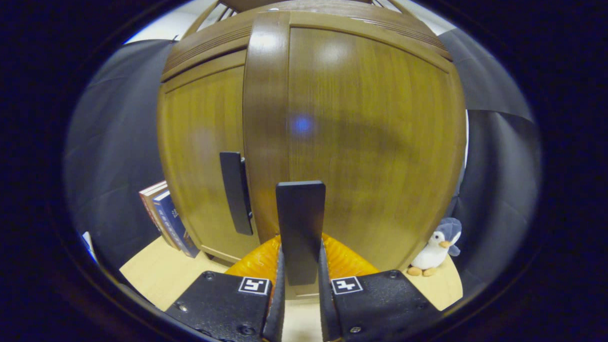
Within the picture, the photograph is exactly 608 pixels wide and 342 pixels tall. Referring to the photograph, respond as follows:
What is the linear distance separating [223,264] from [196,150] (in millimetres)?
442

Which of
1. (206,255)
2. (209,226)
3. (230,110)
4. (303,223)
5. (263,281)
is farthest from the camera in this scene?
(206,255)

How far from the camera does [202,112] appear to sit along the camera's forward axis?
202 mm

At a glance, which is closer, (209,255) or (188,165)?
(188,165)

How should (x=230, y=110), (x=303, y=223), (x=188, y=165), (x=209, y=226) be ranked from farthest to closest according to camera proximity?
(x=209, y=226)
(x=188, y=165)
(x=230, y=110)
(x=303, y=223)

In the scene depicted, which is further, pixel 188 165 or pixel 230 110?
pixel 188 165

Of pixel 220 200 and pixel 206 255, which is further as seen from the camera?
pixel 206 255

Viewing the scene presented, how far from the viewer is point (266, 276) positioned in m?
0.07

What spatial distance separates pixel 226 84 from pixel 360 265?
27.9cm

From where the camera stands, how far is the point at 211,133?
0.21 m

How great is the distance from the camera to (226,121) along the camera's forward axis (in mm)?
202

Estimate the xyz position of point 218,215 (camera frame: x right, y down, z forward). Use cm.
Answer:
(-17.0, 10.0, 27.3)

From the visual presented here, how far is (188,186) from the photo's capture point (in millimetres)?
263

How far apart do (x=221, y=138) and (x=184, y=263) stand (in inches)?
21.73

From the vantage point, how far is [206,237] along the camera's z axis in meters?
0.32

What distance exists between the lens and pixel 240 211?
0.686 feet

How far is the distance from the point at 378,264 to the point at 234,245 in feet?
1.03

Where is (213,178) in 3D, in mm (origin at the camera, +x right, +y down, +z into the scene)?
(-155, 14, 241)

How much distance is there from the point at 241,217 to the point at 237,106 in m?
0.18

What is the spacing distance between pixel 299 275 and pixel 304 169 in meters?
0.13

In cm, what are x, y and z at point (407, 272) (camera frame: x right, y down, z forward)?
(34.2, 37.5, 33.0)

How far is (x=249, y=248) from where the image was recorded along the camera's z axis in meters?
0.29

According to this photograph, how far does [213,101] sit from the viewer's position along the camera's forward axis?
192 millimetres
